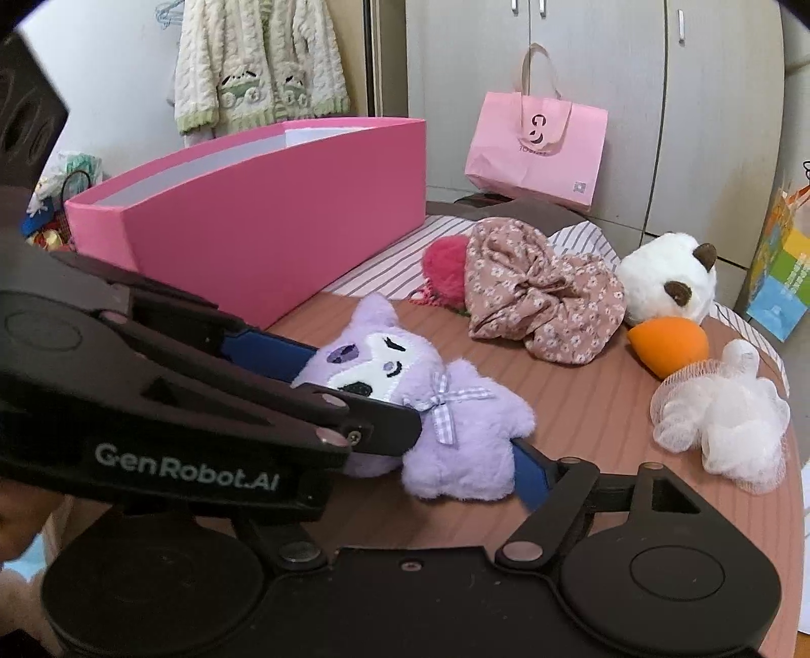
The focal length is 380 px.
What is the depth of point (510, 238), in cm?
21.4
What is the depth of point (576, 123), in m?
0.68
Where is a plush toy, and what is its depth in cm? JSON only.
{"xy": [462, 458], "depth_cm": 13.4}
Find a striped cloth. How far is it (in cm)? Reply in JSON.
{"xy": [392, 275], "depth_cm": 29.1}
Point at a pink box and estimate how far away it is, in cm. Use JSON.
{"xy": [251, 220], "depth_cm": 19.3}
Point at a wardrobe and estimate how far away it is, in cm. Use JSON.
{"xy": [673, 145], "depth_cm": 64.9}
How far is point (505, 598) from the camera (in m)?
0.05
